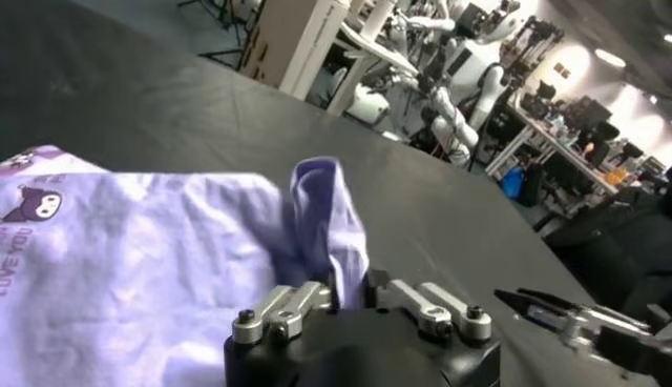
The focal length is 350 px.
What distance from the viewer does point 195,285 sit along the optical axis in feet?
0.820

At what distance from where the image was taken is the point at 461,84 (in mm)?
1922

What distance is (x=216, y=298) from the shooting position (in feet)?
0.832

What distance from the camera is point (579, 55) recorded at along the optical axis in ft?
16.840

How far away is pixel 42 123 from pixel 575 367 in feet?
2.074

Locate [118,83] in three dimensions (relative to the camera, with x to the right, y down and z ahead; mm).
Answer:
(-234, -118, 366)

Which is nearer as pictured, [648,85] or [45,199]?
[45,199]

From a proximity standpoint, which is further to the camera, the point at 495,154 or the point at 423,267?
the point at 495,154

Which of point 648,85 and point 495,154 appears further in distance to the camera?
point 648,85

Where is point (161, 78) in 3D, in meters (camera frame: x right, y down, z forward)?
(-0.212, -0.140, 0.414)

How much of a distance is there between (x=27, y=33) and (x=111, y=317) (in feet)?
1.099

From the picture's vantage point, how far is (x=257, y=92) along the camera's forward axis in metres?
0.522

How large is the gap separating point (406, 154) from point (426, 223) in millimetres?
203

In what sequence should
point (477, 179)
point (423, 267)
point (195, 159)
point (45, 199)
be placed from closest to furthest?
point (45, 199) → point (195, 159) → point (423, 267) → point (477, 179)

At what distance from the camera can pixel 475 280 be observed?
18.21 inches

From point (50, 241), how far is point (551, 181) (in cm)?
453.7

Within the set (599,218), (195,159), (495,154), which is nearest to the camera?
(195,159)

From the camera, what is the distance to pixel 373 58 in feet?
4.861

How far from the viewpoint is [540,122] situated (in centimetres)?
376.7

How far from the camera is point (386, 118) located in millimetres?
3533

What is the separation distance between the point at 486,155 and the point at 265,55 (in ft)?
11.244

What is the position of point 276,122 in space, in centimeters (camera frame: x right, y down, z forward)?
(-8.4, -10.1, 48.7)

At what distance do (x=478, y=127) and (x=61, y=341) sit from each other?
202.8 cm
